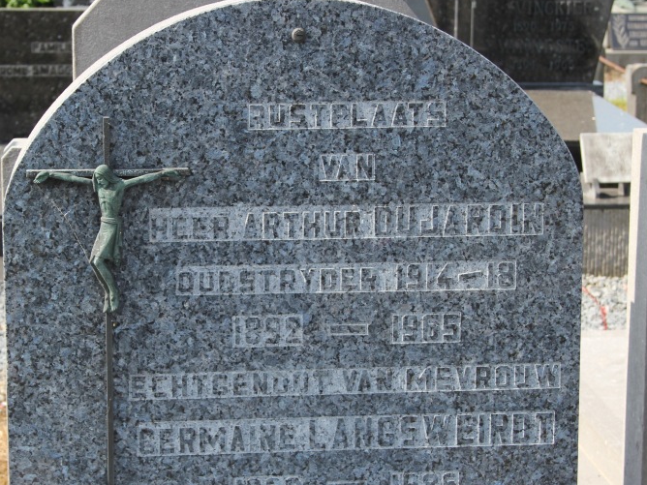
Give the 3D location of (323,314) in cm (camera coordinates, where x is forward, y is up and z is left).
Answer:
(286, -17, 0)

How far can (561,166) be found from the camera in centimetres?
287

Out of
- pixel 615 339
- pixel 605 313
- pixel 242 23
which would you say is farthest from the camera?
pixel 605 313

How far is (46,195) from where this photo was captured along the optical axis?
271 centimetres

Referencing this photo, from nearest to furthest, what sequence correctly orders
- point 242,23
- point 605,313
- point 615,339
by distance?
point 242,23 < point 615,339 < point 605,313

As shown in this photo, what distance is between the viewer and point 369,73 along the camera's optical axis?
2.80 m

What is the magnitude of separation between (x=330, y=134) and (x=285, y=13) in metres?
0.29

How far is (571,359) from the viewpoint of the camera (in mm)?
2943

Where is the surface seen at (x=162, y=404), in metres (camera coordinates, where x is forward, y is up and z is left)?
(2.84, -0.38, 0.38)

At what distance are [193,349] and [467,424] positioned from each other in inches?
26.6

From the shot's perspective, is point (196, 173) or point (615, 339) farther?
point (615, 339)

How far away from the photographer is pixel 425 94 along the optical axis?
2819 mm

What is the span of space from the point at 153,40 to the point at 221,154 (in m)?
0.30

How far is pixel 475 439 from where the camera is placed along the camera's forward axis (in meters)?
2.94

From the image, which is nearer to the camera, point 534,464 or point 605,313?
point 534,464

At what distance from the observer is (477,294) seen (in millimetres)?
2886

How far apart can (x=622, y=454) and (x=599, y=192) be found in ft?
14.0

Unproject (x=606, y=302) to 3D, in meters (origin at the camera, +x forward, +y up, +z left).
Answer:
(7.34, -0.36, -1.67)

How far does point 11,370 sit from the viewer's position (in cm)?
277

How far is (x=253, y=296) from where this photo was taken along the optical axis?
283cm

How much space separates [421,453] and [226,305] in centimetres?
59

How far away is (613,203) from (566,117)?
1.83m
